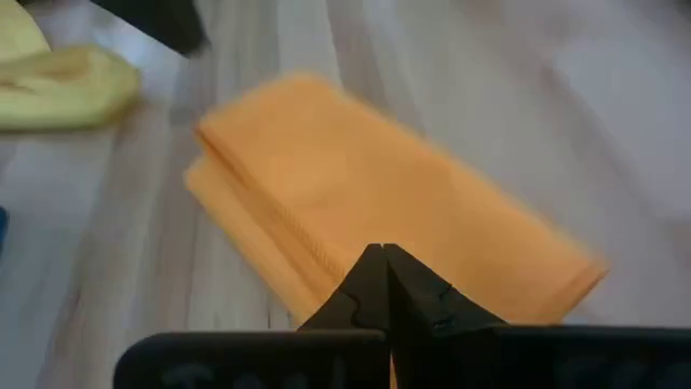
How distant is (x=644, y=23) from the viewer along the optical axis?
22.1 cm

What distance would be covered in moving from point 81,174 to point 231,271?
15.2 centimetres

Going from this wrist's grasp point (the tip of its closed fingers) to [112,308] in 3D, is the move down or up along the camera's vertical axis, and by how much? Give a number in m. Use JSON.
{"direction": "down", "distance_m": 0.041}

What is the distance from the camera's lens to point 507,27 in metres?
0.24

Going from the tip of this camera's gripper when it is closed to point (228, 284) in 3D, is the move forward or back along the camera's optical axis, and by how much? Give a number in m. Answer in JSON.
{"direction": "forward", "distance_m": 0.070}

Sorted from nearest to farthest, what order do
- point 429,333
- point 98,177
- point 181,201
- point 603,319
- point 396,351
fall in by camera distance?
point 429,333
point 396,351
point 603,319
point 181,201
point 98,177

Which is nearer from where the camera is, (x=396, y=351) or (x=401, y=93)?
(x=396, y=351)

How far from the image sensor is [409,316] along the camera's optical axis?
0.239 feet

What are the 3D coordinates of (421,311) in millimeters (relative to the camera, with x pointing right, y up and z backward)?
(14, -22, -66)

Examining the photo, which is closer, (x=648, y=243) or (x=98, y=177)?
(x=648, y=243)

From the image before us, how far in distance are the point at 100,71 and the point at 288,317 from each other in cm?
25.3

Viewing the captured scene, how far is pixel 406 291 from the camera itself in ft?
0.24

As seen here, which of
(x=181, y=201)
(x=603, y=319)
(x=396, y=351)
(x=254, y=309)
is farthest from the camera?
(x=181, y=201)

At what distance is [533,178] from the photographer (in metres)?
0.18

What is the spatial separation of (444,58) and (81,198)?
26.2cm

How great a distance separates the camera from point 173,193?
0.720 feet

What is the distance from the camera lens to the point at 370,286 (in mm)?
75

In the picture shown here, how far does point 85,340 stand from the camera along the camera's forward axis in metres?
0.18

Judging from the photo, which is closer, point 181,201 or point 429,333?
point 429,333

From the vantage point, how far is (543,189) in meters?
0.17

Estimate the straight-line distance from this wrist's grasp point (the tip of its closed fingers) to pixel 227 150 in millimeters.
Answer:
93

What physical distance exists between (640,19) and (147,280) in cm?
33.9

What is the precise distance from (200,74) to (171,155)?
8.4cm

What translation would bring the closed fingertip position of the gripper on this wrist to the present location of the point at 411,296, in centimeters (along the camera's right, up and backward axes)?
(0.3, -0.2, 3.8)

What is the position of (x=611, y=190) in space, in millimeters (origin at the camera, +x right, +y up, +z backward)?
(128, 2, -167)

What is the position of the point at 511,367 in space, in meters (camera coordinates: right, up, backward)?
(0.018, -0.019, -0.038)

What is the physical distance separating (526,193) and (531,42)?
0.12 m
